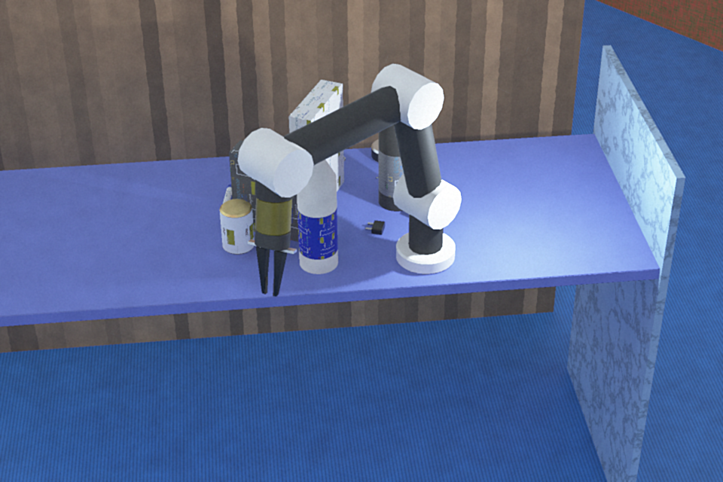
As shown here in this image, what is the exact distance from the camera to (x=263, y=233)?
265.3cm

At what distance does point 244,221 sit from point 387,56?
0.821 meters

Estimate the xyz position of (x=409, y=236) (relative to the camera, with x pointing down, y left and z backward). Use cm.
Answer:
(-0.9, -10.8, -301.1)

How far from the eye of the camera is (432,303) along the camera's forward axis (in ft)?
13.561

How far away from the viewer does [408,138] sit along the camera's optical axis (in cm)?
279.1

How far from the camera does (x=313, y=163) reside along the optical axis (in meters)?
2.643

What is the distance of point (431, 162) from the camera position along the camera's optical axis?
2.849 m

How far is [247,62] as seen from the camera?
140.83 inches

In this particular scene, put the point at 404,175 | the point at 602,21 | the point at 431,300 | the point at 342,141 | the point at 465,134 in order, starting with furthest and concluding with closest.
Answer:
the point at 602,21
the point at 431,300
the point at 465,134
the point at 404,175
the point at 342,141

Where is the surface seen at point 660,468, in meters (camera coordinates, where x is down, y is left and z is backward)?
(0.623, -0.821, -3.649)

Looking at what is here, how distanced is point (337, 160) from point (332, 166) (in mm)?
28

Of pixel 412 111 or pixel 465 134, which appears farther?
pixel 465 134

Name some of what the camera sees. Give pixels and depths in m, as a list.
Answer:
- bottle (318, 221): 2.925 m
- charger (376, 227): 3.122 m

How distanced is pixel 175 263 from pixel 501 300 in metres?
1.411

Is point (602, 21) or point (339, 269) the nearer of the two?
point (339, 269)

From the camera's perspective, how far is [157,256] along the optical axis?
3067mm

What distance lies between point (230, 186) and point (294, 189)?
68.3cm

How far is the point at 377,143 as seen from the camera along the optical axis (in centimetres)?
339.8
